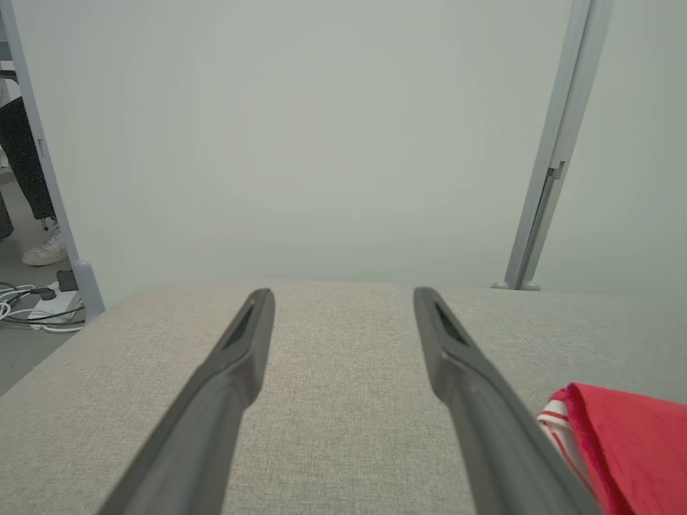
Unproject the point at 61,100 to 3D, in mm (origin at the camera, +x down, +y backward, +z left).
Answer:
(-307, -688, 550)

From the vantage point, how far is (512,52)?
60.9 centimetres

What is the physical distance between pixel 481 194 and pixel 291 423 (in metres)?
0.61

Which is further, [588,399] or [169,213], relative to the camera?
[169,213]

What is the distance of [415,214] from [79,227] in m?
0.76

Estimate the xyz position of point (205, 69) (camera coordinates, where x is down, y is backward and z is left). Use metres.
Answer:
(-0.347, -0.655, 0.251)

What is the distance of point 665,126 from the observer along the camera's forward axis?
2.067 feet

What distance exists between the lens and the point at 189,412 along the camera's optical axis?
0.207ft

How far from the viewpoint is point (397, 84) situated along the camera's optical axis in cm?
64.4

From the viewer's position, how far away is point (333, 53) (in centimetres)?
63.2

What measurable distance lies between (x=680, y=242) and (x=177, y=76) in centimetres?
109.0

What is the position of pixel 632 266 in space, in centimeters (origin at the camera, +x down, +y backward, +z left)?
(1.9, -74.4, -65.3)

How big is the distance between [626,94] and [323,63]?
0.56 m

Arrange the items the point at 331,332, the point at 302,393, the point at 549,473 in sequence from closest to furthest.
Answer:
the point at 549,473 → the point at 302,393 → the point at 331,332

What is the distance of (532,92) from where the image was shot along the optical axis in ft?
2.07

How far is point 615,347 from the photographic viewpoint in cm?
33.9

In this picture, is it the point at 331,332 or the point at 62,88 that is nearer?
the point at 331,332

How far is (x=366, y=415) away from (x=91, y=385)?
0.24 metres

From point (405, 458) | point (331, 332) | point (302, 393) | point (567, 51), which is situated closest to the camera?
point (405, 458)

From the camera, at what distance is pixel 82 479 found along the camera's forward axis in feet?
0.71

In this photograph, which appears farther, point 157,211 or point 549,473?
point 157,211

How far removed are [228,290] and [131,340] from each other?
0.13 meters

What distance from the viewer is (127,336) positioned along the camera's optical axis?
36.4 centimetres
